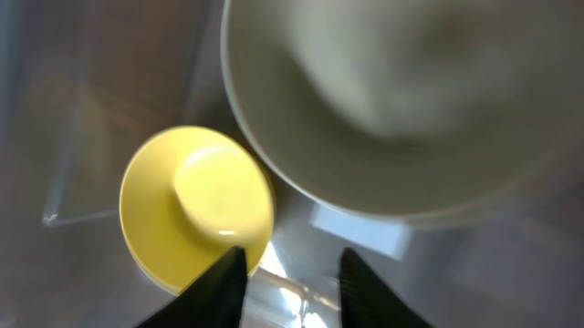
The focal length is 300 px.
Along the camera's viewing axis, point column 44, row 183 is 31.4 cm out.
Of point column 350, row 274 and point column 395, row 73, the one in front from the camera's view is point column 350, row 274.
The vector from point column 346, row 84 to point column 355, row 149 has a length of 5.2 cm.
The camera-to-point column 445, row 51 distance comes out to 20.8 cm.
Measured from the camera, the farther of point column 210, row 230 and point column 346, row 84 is point column 210, row 230.
